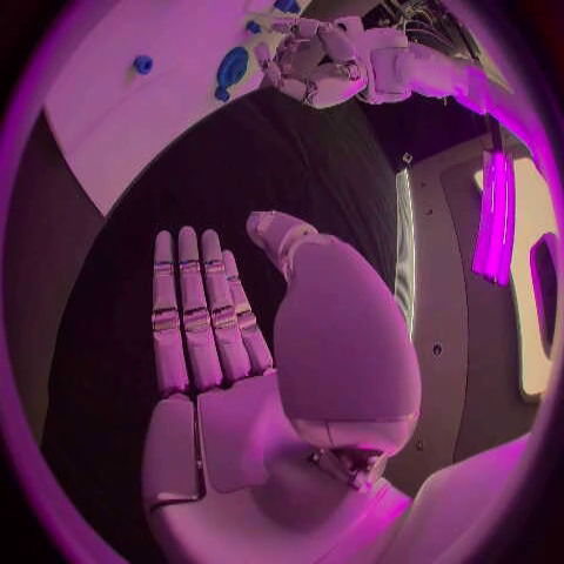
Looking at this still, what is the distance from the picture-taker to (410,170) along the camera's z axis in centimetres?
181.2

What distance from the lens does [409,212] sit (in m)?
1.704

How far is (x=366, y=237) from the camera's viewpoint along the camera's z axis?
1164 mm

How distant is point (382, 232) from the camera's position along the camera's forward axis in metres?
1.409

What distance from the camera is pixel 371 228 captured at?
4.092 ft
